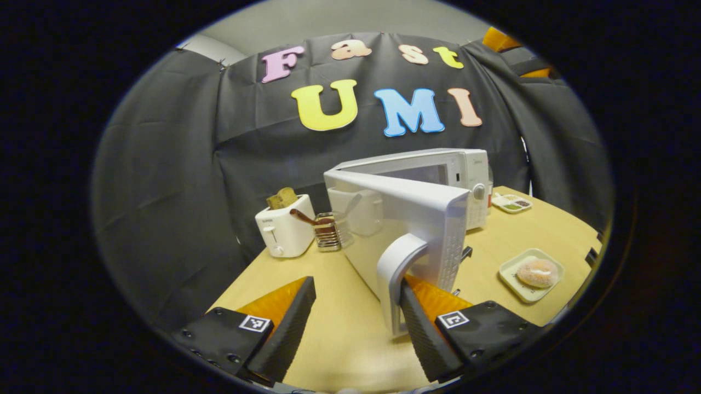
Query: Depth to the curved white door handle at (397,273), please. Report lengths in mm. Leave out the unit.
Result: 113
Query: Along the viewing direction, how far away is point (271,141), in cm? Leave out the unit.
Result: 77
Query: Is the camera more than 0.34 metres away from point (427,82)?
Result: yes
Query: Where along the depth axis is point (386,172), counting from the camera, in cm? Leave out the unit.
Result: 42
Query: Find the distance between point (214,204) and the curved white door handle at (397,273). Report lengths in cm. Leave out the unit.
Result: 91
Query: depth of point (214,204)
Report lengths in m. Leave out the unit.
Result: 0.69
